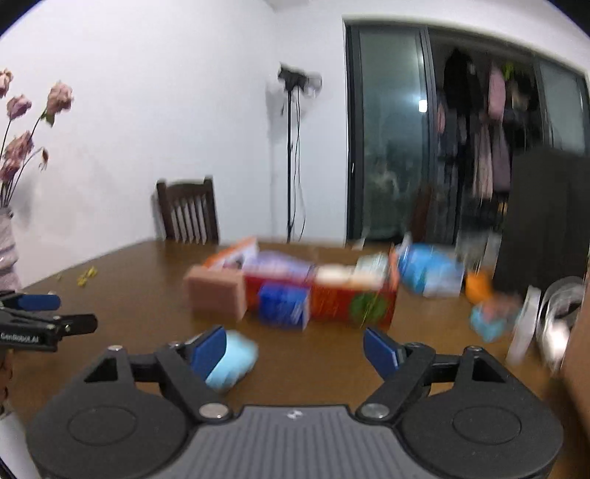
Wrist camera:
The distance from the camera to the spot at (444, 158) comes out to 2.93 m.
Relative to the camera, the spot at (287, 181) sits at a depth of 2.05 m.
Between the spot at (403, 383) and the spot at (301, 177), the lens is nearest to the spot at (403, 383).
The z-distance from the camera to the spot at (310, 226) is 2.07 m.
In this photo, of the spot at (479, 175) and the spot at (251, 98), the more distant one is the spot at (479, 175).
